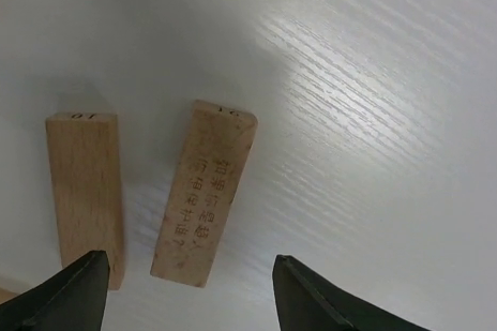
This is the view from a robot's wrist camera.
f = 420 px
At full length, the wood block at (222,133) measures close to three inches.
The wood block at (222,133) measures one inch across.
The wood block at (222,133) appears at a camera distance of six inches.
